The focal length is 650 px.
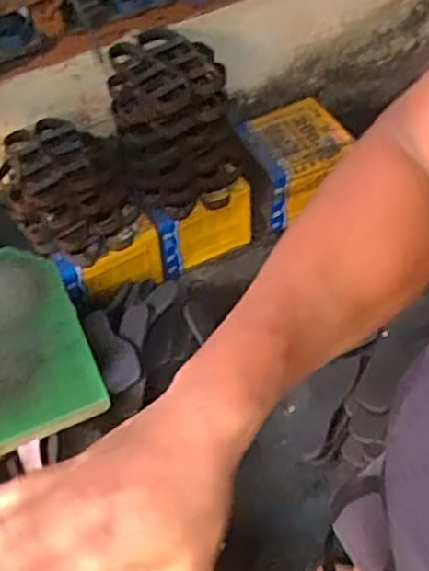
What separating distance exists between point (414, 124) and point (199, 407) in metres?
0.209

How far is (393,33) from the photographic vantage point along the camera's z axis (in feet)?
5.947

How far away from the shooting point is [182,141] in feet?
4.585

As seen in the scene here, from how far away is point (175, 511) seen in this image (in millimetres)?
322

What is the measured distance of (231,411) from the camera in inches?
13.44

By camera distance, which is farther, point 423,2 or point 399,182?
point 423,2

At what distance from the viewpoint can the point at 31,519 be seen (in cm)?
33.3

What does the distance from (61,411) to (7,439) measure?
5.6 cm

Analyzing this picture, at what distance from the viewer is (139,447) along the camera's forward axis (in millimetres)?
337

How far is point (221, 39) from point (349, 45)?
1.485 ft

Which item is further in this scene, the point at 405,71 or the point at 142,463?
the point at 405,71

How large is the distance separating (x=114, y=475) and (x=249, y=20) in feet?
4.578

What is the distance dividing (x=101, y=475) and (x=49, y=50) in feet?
3.880

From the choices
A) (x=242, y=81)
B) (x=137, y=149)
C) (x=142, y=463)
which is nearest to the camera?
(x=142, y=463)

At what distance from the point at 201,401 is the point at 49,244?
3.708 feet

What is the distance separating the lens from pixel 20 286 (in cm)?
72.6

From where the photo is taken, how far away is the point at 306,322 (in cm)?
37.4

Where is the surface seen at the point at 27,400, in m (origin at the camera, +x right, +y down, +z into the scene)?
(-0.187, 0.114, 0.651)

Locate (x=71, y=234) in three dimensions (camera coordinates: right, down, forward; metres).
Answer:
(-0.316, -0.114, 1.416)

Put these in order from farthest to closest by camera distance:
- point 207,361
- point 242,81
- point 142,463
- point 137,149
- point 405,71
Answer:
1. point 405,71
2. point 242,81
3. point 137,149
4. point 207,361
5. point 142,463

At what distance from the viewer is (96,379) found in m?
0.667

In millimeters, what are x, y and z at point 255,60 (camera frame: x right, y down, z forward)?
(104, -570, 1615)

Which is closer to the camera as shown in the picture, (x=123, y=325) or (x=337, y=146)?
(x=123, y=325)
